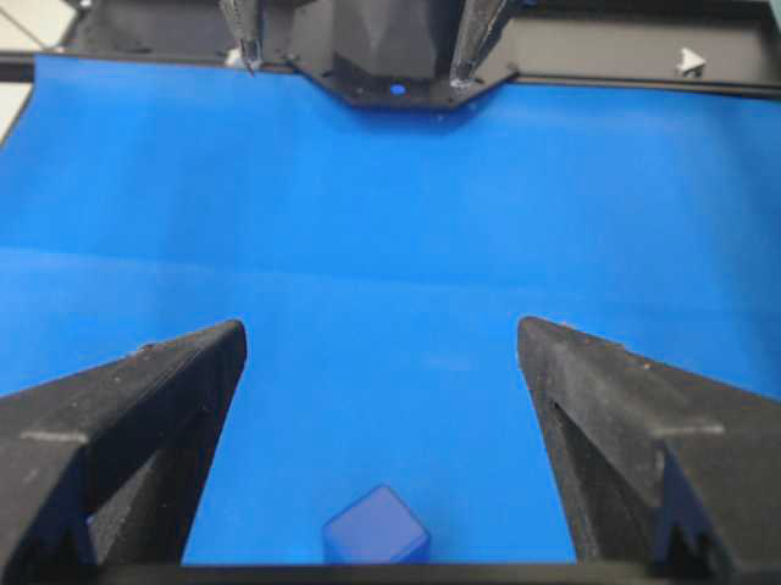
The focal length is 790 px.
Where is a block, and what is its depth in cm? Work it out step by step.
Location: (375, 527)
Edges: (325, 524), (421, 524)
Span in pixels = 421 - 325 = 96 px
True span ≈ 4.4 cm
Distance from the camera = focal length · true span / span in pixels = 790 · 4.4 / 96 = 36.2 cm
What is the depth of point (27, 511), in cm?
7.7
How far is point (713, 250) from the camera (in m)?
0.566
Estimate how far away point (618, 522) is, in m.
0.119
